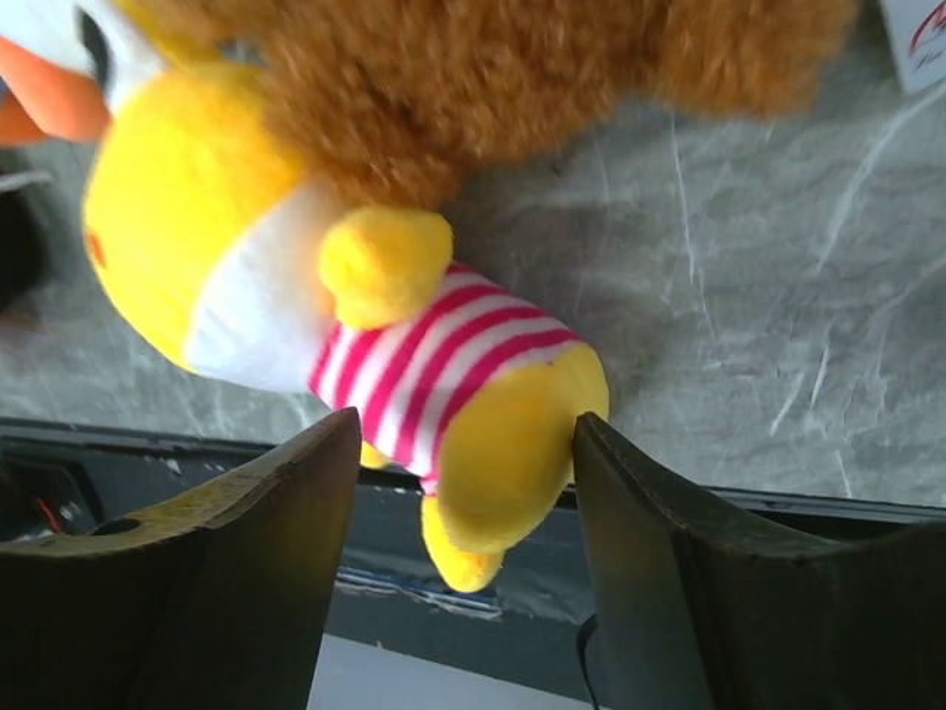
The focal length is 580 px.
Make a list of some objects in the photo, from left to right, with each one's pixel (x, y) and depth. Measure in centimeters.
1. orange and white plush toy: [53, 65]; 21.9 cm
2. brown fluffy plush toy: [395, 102]; 11.9 cm

